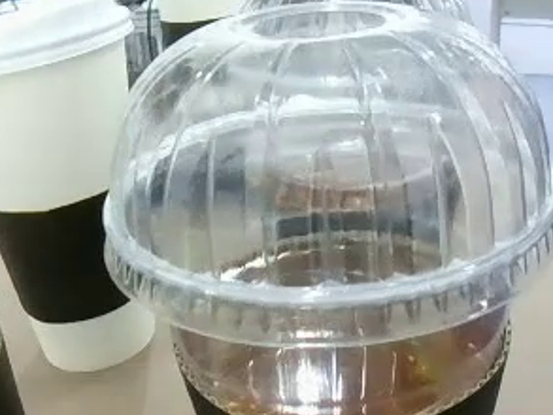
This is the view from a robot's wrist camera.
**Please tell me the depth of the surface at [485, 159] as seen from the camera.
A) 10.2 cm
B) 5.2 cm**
A)

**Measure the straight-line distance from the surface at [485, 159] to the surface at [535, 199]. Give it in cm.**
1.2 cm

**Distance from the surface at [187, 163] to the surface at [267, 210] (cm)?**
1.6 cm

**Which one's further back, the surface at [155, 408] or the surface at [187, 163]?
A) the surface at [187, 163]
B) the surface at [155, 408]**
B)

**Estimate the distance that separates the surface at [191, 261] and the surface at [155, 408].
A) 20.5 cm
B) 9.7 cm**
A)

